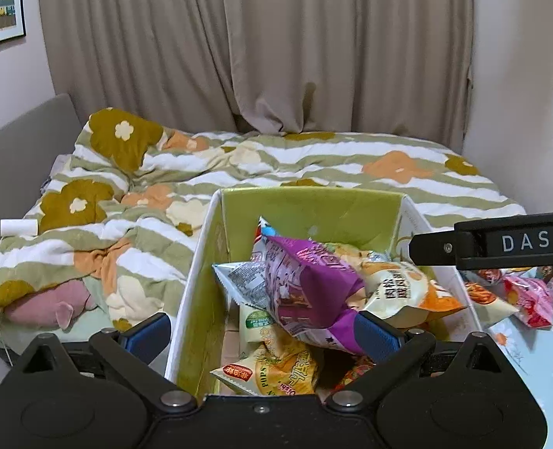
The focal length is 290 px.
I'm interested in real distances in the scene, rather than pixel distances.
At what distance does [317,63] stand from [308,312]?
1.218 metres

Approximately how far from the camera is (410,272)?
24.4 centimetres

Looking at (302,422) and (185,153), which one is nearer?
(302,422)

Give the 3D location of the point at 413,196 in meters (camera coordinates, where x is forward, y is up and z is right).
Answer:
(0.892, 0.100, 0.458)

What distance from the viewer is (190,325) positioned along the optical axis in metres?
0.214

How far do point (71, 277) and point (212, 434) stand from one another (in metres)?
0.725

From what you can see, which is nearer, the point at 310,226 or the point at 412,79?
the point at 310,226

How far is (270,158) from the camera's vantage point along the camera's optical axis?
1.079m

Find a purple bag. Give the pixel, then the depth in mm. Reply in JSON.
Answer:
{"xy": [306, 286], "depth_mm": 208}

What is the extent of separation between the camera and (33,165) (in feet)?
2.801

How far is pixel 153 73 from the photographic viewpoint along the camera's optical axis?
117.1 centimetres

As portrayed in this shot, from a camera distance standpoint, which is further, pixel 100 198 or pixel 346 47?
pixel 346 47

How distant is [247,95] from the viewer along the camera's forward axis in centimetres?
119.2

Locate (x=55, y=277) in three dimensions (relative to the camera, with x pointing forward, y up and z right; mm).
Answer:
(547, -117, -534)

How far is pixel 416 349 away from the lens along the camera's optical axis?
0.266ft

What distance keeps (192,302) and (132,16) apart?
4.595 feet

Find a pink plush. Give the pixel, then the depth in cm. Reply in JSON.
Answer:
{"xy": [45, 306], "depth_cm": 51.6}

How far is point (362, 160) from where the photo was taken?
1066 mm

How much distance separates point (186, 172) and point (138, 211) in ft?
0.947
